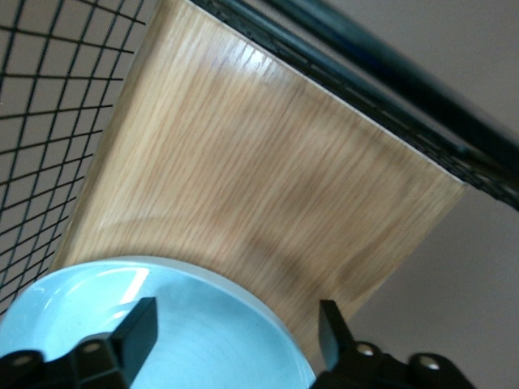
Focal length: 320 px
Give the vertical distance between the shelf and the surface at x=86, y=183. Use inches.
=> 0.0 inches.
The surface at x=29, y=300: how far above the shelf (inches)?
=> 0.7 inches.
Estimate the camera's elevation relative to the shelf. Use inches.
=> 5.7 inches.
